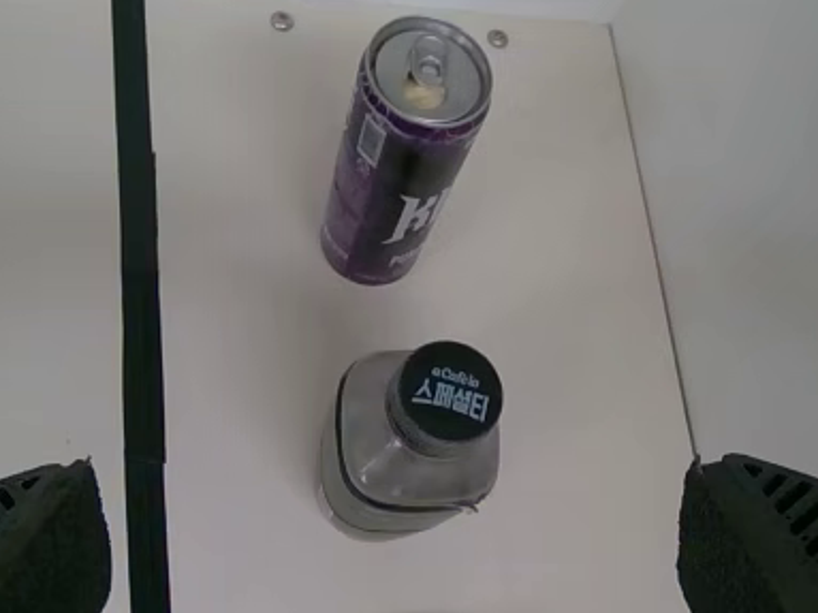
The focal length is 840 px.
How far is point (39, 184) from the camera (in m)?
0.45
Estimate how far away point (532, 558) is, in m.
0.46
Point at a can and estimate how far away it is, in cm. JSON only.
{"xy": [421, 97], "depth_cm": 34.6}
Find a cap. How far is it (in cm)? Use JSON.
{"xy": [449, 396], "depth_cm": 29.7}
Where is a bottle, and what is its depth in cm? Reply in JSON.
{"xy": [413, 438], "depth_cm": 29.7}
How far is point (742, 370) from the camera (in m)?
0.47
